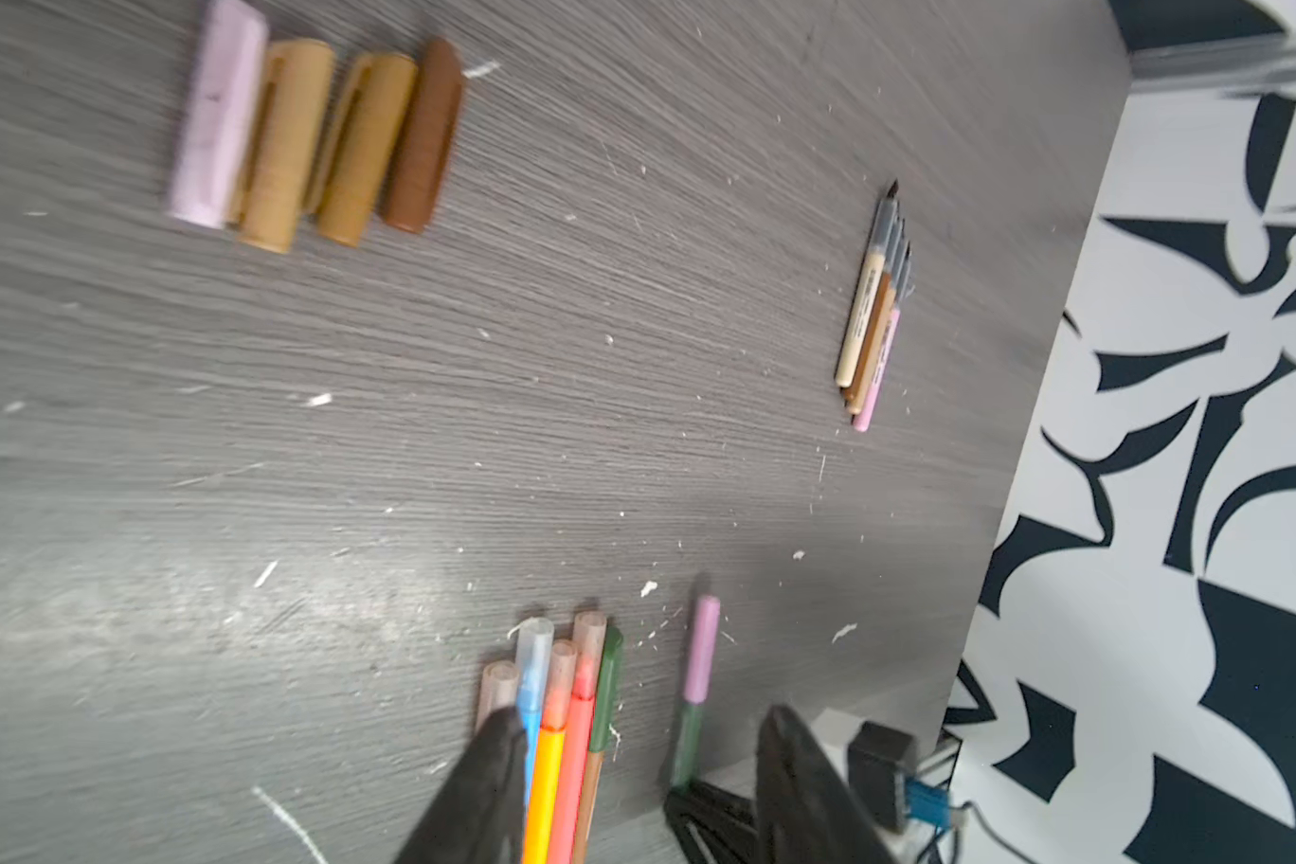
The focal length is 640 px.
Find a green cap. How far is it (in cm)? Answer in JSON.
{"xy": [610, 644], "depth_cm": 31.1}
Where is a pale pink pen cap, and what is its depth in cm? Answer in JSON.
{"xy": [225, 81], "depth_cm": 16.7}
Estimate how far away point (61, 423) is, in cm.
16.9
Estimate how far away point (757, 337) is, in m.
0.352
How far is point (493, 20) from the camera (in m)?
0.222
